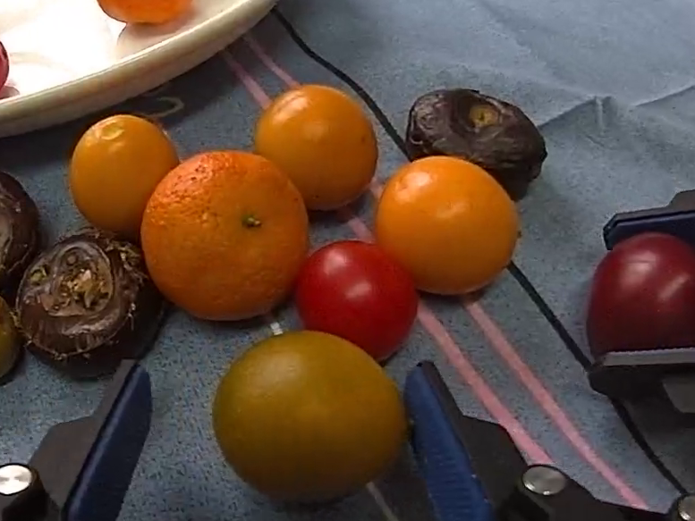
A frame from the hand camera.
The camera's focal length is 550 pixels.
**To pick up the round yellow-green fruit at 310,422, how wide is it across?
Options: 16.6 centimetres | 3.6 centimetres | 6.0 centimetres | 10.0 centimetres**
3.6 centimetres

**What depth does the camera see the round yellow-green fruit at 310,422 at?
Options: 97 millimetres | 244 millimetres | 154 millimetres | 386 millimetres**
97 millimetres

